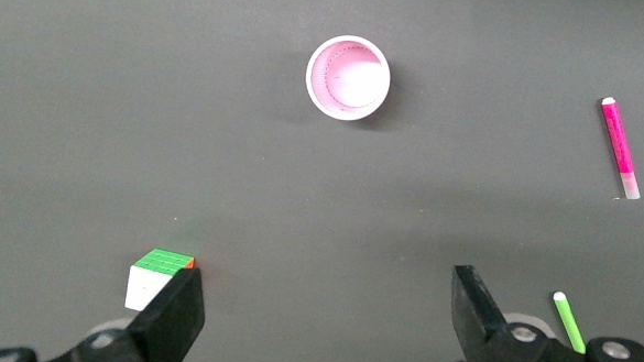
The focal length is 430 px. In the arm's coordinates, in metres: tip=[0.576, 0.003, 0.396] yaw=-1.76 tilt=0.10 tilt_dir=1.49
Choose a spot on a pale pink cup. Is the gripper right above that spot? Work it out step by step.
Pale pink cup: at (347, 77)
Going straight down, the gripper lands at: (377, 151)
Gap right in the image ≈ -0.036 m
Gap up in the image ≈ 0.095 m
Image right, in the arm's axes = (cos(yaw), sin(yaw)) = (cos(-1.76), sin(-1.76)) = (-0.188, -0.982)
Image up, in the arm's axes = (-sin(yaw), cos(yaw)) = (0.982, -0.188)
Move = gap right × image right + gap up × image up = -0.036 × (-0.188, -0.982) + 0.095 × (0.982, -0.188) = (0.100, 0.017) m
Target = tip + move = (0.576, 0.003) + (0.100, 0.017) = (0.676, 0.020) m
Distance to move = √(0.100² + 0.017²) = 0.101 m
Lined up (within 0.02 m)? 0.101 ≥ 0.02, so no
